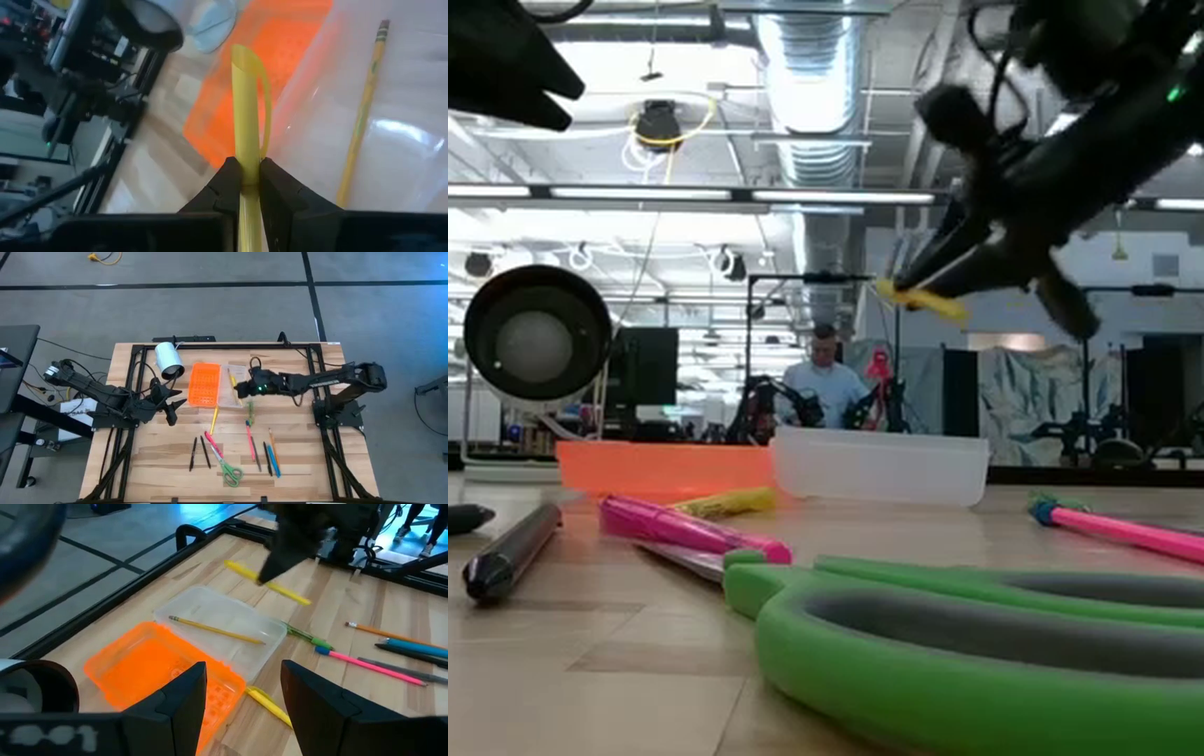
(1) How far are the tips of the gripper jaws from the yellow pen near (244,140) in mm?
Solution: 16mm.
